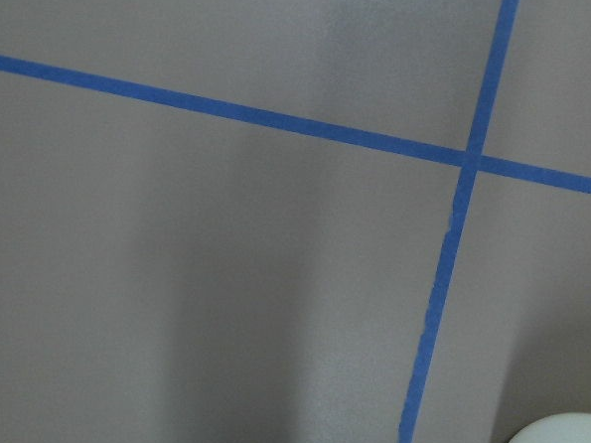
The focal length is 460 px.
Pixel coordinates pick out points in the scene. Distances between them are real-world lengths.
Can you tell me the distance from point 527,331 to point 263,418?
180 millimetres

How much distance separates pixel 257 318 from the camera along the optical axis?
0.995ft

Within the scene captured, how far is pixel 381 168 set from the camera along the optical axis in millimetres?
291

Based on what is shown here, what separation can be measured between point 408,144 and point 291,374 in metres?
0.17

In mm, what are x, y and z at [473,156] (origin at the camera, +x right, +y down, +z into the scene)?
(111, -41, 286)

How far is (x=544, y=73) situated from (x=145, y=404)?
13.18 inches

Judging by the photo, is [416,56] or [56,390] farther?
[56,390]

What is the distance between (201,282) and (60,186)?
11.5 cm

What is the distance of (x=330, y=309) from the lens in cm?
29.9

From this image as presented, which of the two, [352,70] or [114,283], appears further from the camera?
[114,283]

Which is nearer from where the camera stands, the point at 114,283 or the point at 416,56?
the point at 416,56

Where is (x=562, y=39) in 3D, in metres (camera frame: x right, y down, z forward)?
(0.164, -0.112, 0.278)

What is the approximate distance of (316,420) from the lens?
0.30m

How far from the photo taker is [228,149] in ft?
0.98

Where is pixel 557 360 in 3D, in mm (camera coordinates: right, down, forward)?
(166, 88, 289)

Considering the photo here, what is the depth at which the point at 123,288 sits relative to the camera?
30.9 centimetres

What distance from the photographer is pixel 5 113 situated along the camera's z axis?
30.9 centimetres

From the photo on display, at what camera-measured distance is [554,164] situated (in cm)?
28.3

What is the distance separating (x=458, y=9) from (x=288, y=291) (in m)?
0.21

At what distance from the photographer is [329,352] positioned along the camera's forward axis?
0.987 feet

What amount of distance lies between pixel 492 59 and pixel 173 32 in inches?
7.99
